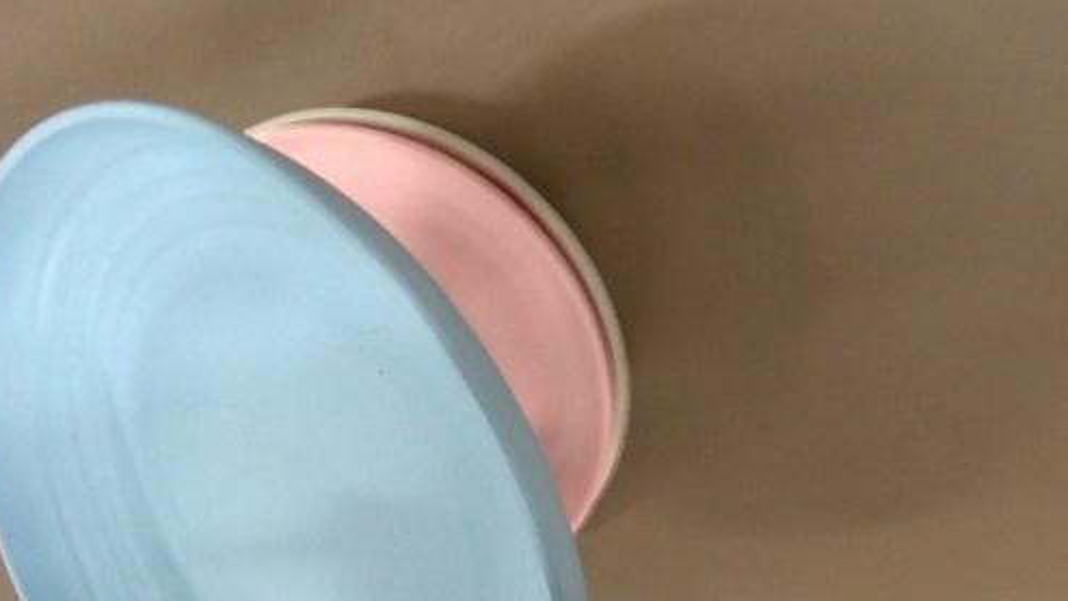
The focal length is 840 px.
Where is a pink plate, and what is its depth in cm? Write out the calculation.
Pixel: (498, 249)
Endpoints: (349, 108), (621, 438)
Size in the image = √((621 − 349)² + (438 − 108)²) = 428 px
Physical size ≈ 15.6 cm
Depth = focal length × physical size / size in the image = 840 × 15.6 / 428 = 30.6 cm
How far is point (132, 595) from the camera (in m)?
0.23
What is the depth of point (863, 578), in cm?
35.5
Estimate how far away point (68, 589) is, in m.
0.23
